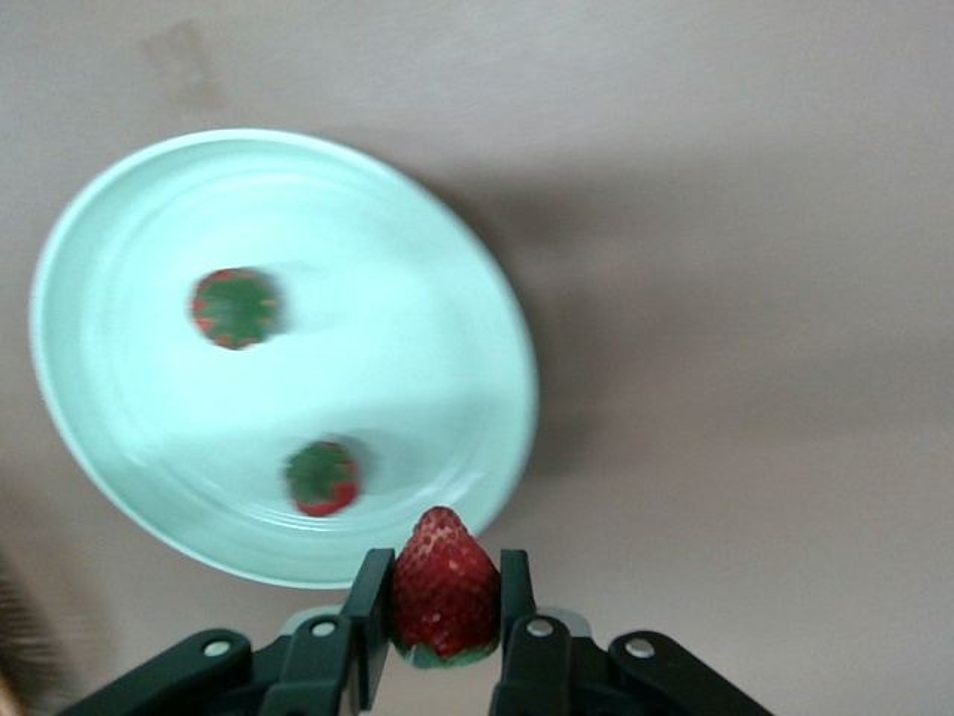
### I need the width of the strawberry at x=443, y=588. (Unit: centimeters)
Approximately 2.7 cm.

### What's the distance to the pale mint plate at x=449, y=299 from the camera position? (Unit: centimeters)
22.8 cm.

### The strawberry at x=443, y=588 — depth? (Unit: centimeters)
Approximately 13.6 cm.

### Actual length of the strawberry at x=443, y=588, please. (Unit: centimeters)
It comes to about 3.8 cm.

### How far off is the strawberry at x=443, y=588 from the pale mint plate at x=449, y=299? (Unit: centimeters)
About 12.1 cm apart.

